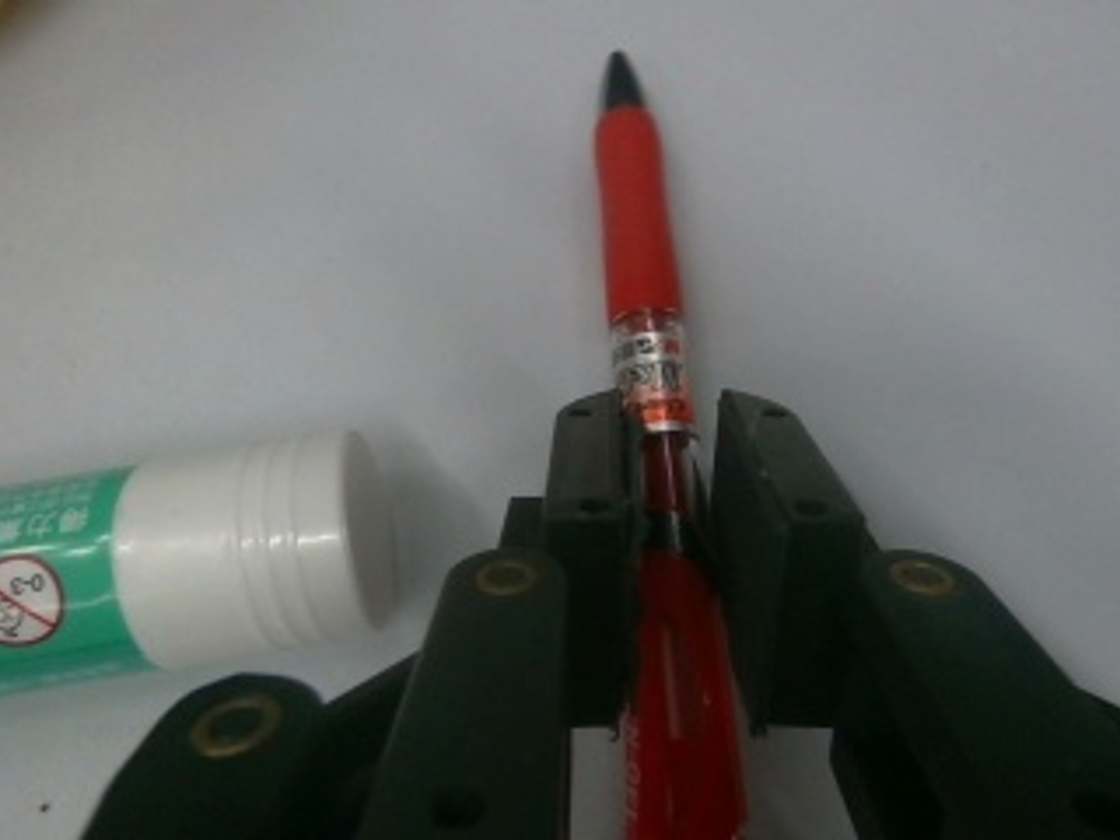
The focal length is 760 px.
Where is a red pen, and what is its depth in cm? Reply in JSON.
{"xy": [638, 225], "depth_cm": 11.5}
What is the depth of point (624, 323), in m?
0.098
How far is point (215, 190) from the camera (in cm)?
13.0
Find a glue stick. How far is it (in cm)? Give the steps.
Position in the image: (117, 568)
Endpoints: (100, 473), (129, 667)
Size in the image = sqrt((129 - 100)^2 + (667 - 473)^2) = 196 px
Actual size ≈ 2.2 cm
Depth = focal length * actual size / size in the image = 760 * 2.2 / 196 = 8.5 cm
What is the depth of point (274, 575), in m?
0.083
